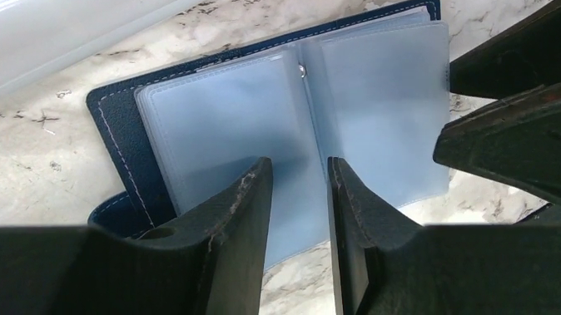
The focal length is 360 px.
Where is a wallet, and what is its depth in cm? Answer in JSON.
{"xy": [331, 91], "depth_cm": 15.9}
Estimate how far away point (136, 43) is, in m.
0.13
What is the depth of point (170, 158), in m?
0.14
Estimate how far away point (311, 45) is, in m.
0.15
